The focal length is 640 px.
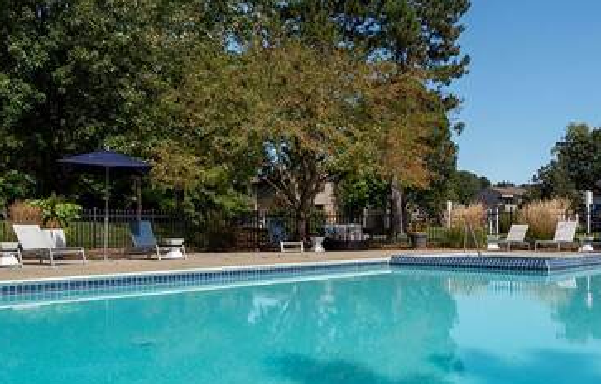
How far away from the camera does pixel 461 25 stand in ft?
75.4

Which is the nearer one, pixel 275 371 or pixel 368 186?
pixel 275 371

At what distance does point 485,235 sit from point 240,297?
9824mm

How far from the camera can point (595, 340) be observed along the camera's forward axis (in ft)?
20.7

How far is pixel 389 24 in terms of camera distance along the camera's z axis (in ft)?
69.8

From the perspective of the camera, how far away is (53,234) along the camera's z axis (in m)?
12.9

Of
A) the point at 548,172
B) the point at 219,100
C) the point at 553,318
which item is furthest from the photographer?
the point at 548,172

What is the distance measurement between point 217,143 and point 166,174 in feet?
5.06

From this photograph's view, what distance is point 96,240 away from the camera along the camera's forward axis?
1679 centimetres

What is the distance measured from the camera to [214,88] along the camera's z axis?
15.7m

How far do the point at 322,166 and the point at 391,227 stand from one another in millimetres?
6750

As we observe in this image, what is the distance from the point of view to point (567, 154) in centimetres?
6304

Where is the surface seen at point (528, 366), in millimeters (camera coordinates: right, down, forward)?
(1940, 1483, 5242)

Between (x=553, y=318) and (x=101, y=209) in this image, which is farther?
(x=101, y=209)

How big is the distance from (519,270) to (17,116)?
13827 mm

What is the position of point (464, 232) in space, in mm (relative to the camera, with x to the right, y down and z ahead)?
(4424, 1100, 16967)

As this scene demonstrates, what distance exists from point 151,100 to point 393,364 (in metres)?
15.6

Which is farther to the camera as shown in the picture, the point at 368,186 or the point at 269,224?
the point at 368,186

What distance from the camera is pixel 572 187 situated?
48.1 m

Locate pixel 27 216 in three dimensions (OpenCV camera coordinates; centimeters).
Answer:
(-596, 55, 1438)

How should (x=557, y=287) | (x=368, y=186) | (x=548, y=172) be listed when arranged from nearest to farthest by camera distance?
(x=557, y=287)
(x=368, y=186)
(x=548, y=172)

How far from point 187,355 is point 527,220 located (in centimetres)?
1347

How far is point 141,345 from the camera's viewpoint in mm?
6303
